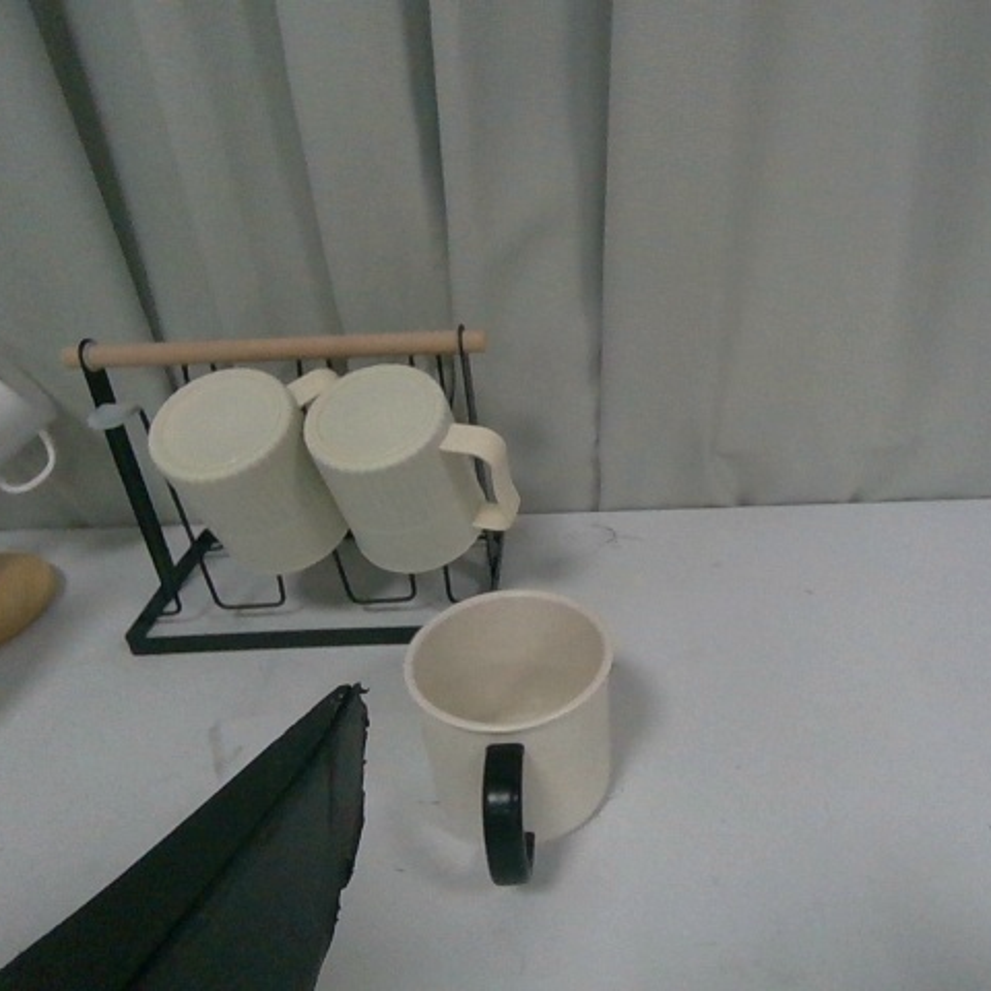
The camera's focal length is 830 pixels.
Sideways direction for the small white mug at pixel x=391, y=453 to reach alignment with the gripper, in image terms: right.
As seen in the photo, from the cup the gripper is off to the right.
The vertical direction in the picture that takes the cup to the small white mug is up.
